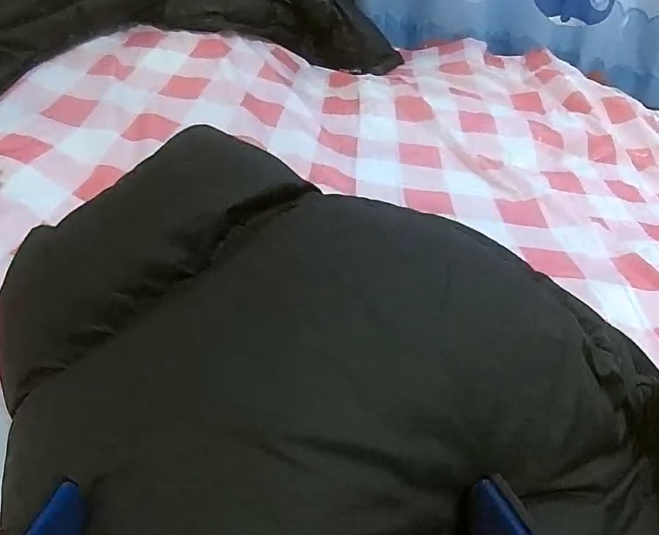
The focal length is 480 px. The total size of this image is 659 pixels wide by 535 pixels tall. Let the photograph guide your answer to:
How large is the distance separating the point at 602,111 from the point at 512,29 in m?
0.332

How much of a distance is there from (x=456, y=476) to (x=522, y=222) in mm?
549

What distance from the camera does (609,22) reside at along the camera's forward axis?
3.192 ft

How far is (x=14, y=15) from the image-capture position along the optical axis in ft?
1.909

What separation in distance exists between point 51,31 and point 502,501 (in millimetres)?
856

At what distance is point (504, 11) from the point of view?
0.991 meters

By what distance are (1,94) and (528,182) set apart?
0.803m

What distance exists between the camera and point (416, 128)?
78.0cm

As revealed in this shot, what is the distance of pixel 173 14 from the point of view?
0.788 m

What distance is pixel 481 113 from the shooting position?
32.74 inches

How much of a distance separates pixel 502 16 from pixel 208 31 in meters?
0.685

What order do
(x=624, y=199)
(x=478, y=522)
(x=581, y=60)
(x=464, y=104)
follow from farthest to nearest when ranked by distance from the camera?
(x=581, y=60) > (x=464, y=104) > (x=624, y=199) > (x=478, y=522)

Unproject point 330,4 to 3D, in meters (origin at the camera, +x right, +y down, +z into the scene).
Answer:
(0.016, -0.552, 0.894)

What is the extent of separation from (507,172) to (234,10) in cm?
59.1

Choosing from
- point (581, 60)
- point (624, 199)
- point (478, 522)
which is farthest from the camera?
point (581, 60)

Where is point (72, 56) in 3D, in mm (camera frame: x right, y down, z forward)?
(-394, -359, 641)

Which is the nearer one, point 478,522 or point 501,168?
point 478,522

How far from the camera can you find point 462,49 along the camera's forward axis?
3.341 ft

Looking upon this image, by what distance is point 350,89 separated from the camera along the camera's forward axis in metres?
0.903

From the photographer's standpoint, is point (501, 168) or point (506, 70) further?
point (506, 70)

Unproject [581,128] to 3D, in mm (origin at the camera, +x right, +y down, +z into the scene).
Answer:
(479, -279, 796)

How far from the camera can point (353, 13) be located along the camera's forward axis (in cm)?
93.0

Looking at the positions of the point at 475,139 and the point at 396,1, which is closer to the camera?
the point at 475,139
